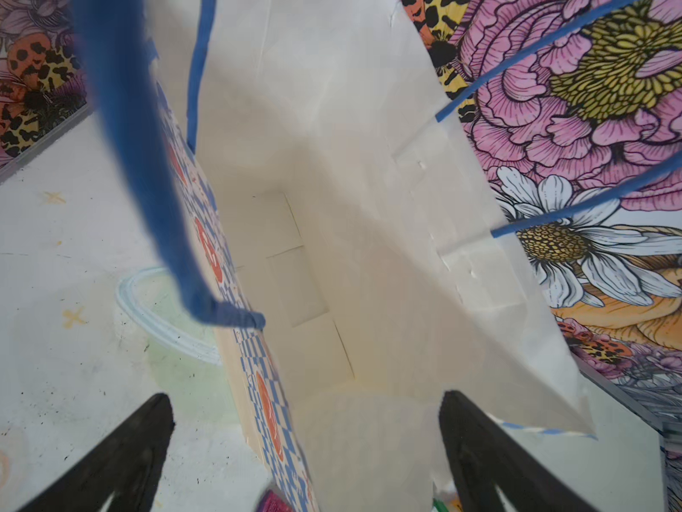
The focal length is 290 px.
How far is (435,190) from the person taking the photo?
205mm

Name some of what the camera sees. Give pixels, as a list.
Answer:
- blue cord handle (157, 177)

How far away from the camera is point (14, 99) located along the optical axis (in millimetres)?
285

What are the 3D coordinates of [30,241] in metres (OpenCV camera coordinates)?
(-0.340, -0.015, 0.277)

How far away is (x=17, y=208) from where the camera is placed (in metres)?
0.279

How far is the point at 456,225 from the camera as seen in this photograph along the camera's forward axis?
0.648 feet

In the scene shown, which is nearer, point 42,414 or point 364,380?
point 42,414

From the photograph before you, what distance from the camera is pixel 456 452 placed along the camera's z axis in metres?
0.094

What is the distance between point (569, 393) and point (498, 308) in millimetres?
49

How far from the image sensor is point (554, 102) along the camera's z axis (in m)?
0.312

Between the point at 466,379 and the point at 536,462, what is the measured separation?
6.47 inches

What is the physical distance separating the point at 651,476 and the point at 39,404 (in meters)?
0.942

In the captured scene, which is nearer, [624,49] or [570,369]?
[570,369]

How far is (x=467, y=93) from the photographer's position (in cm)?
33.3

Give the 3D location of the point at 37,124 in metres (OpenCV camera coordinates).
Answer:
(-0.397, -0.161, 0.326)

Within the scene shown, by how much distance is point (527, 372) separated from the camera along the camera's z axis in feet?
0.594

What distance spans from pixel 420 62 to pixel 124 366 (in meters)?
0.379

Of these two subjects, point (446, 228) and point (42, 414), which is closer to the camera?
point (446, 228)
